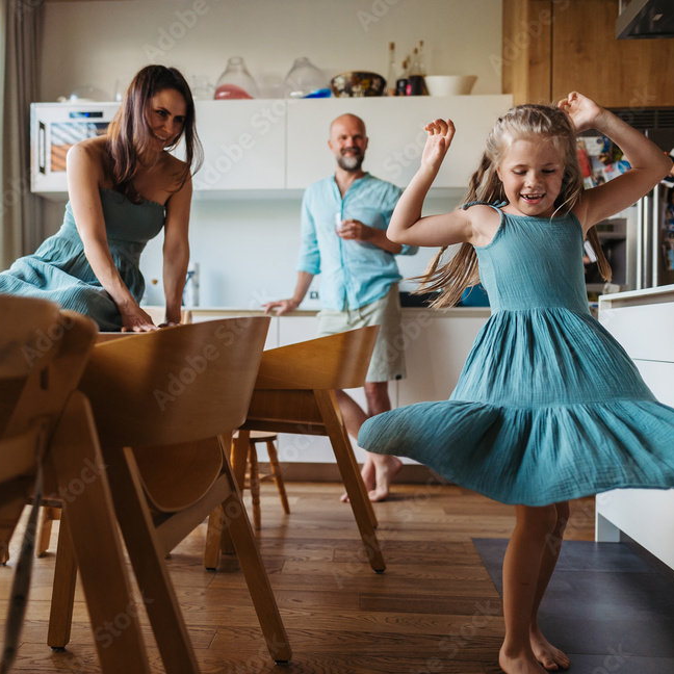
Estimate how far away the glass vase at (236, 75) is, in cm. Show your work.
Opposite edges: (214, 91), (258, 91)
Real size ~ 23.5 cm
Size in pixels = 258 - 214 = 44 px
Focal length ~ 670 px
Depth = focal length * real size / size in pixels = 670 * 23.5 / 44 = 357.8 cm
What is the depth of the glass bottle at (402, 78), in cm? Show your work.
Opposite edges: (405, 57), (403, 95)
Real size ~ 19.9 cm
Size in pixels = sqrt((405 - 403)**2 + (95 - 57)**2) = 38 px
Depth = focal length * real size / size in pixels = 670 * 19.9 / 38 = 350.9 cm
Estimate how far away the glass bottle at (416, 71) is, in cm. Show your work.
Opposite edges: (415, 47), (418, 95)
Real size ~ 24.6 cm
Size in pixels = sqrt((418 - 415)**2 + (95 - 47)**2) = 48 px
Depth = focal length * real size / size in pixels = 670 * 24.6 / 48 = 343.4 cm
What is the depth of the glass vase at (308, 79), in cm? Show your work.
Opposite edges: (283, 82), (328, 82)
Real size ~ 24.2 cm
Size in pixels = 328 - 283 = 45 px
Depth = focal length * real size / size in pixels = 670 * 24.2 / 45 = 360.3 cm
